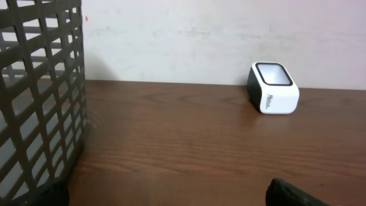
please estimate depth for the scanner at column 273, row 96 45.8 centimetres from the camera.
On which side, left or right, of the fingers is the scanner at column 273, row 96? Right for the scanner at column 273, row 96.
